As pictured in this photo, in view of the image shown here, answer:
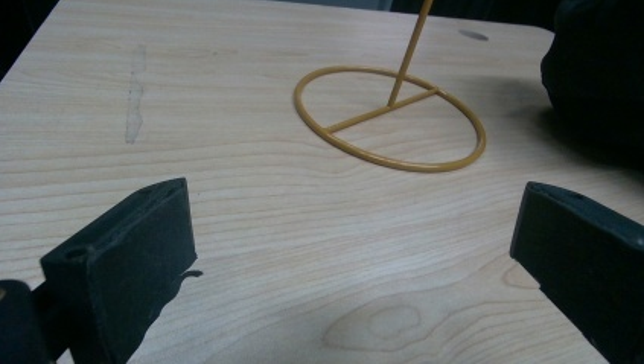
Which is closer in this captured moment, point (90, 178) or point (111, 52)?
point (90, 178)

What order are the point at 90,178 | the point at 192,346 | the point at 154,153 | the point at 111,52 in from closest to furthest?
1. the point at 192,346
2. the point at 90,178
3. the point at 154,153
4. the point at 111,52

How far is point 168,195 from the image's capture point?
77 millimetres

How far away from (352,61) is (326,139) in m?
0.160

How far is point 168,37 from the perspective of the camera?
316 millimetres

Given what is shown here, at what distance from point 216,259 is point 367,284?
0.068 meters

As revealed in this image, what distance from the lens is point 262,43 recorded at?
13.58 inches

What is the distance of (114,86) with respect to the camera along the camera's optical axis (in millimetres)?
235

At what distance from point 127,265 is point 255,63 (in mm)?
275

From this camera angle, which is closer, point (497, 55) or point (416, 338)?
point (416, 338)

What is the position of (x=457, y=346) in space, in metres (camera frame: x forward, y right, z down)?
(0.133, 0.055, 0.067)

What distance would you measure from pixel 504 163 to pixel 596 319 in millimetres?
198

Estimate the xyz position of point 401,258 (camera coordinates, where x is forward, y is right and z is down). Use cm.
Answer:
(16.2, 3.9, 3.7)

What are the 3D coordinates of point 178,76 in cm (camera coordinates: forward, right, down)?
(26.0, -11.4, -8.4)

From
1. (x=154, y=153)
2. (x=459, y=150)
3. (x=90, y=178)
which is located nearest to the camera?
(x=90, y=178)

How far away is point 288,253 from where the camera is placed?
0.153 metres

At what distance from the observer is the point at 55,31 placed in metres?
0.283

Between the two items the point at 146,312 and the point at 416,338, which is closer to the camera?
the point at 146,312

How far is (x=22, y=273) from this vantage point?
11.9cm

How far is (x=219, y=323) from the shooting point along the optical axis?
4.87 inches

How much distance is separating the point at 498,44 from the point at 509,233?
43.0 cm

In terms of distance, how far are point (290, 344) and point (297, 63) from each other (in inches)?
10.50

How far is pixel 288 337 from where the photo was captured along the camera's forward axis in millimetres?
124
